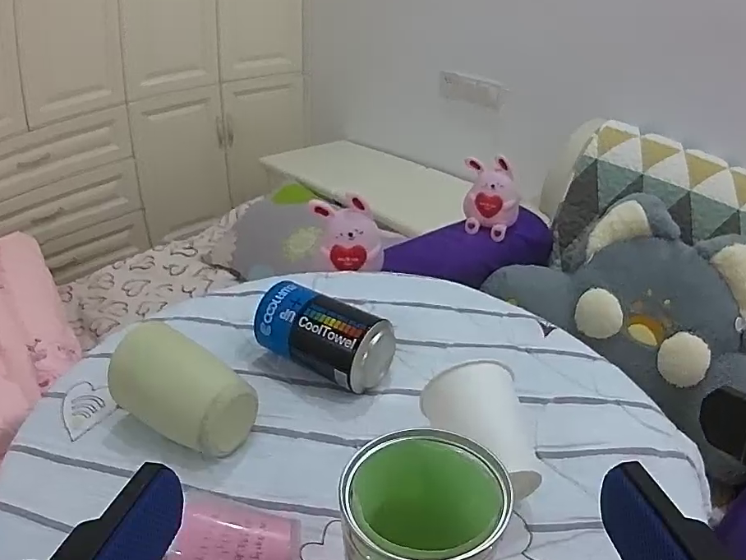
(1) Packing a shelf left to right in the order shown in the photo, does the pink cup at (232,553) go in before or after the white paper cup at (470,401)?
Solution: before
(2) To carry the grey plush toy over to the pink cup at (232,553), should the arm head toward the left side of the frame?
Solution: yes
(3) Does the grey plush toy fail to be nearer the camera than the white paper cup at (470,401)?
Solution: yes
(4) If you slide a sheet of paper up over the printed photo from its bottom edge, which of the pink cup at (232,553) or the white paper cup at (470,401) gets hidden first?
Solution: the pink cup
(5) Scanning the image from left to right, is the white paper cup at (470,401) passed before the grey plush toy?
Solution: yes
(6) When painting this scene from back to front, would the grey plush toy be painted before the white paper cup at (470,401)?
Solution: yes
